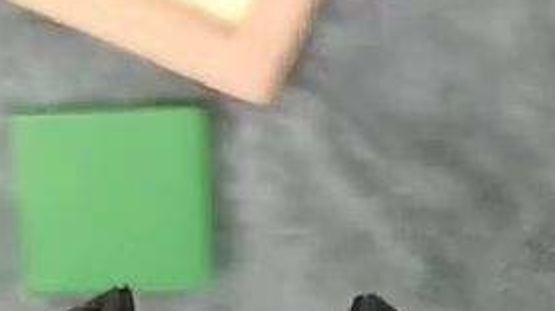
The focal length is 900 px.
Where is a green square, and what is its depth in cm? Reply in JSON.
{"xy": [112, 202], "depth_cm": 17.4}
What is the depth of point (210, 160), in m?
0.179
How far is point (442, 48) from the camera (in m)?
0.175
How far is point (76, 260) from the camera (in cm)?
17.7
